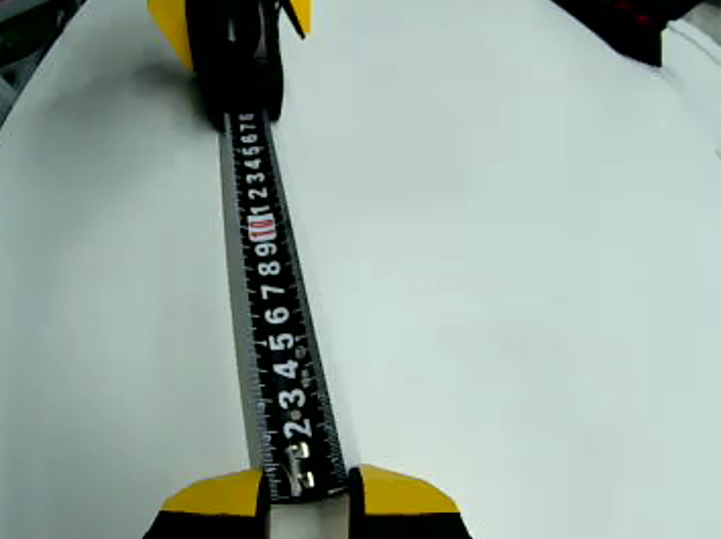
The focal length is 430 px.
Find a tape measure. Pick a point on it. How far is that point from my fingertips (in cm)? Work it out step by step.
Where the fingertips would meet: at (321, 454), depth: about 12.5 cm
Tape measure: at (286, 385), depth: about 13.5 cm
Ahead = object depth - fingertip depth = 13.5 - 12.5 = 1.0 cm
Right of the fingertips: about -1.1 cm
Down from the fingertips: about -2.1 cm
Total distance = sqrt(ahead^2 + right^2 + down^2) = sqrt(1.0^2 + (-1.1)^2 + (-2.1)^2) = 2.6 cm
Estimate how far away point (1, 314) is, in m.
0.161
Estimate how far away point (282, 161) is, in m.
0.213
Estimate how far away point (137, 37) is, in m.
0.310
